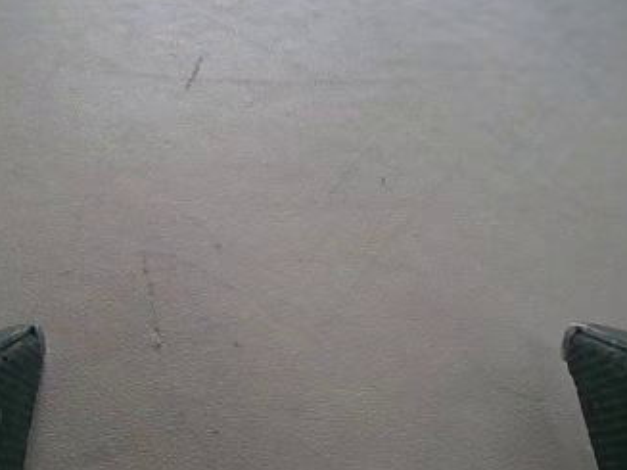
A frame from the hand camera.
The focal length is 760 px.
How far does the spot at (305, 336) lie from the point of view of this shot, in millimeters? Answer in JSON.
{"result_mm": 110}
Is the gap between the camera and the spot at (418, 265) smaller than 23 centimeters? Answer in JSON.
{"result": true}
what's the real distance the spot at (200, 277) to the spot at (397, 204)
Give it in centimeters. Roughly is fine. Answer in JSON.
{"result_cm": 3}
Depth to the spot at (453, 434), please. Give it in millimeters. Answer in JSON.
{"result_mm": 103}
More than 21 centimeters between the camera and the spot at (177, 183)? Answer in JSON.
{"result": false}
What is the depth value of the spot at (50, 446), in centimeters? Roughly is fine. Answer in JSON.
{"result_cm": 9}
